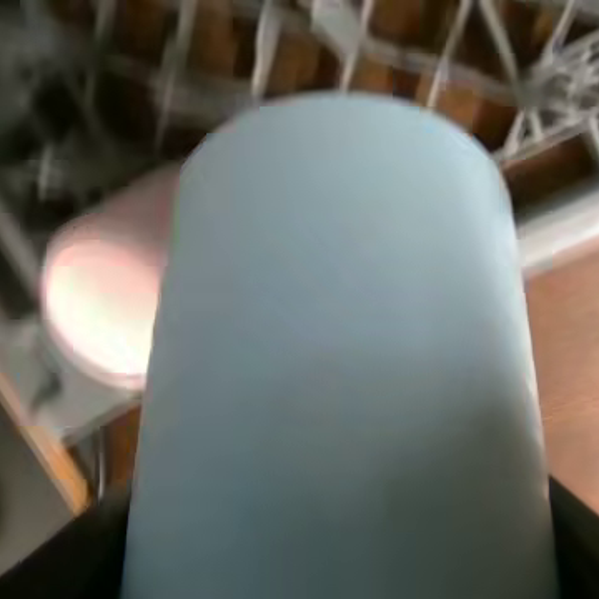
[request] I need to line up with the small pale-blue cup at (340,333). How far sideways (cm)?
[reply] 0.1 to the right
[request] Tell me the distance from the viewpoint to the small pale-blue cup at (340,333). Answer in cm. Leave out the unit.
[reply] 6.5
